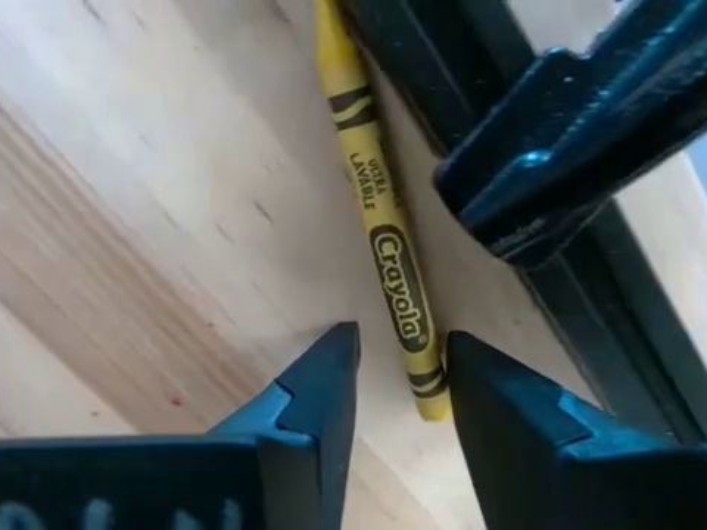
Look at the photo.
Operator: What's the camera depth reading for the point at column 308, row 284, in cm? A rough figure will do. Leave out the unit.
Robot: 10
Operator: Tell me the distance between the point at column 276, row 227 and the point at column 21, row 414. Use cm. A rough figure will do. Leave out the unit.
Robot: 8
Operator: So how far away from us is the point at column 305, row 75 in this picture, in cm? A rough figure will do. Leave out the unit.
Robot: 9
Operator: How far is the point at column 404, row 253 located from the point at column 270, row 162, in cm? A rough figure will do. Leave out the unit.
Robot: 3
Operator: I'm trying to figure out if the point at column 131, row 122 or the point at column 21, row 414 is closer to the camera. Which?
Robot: point at column 131, row 122
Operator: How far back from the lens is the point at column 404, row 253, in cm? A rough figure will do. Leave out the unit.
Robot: 9
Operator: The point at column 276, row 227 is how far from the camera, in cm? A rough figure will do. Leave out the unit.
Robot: 10
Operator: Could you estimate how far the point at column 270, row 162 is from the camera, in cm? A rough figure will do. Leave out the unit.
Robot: 10
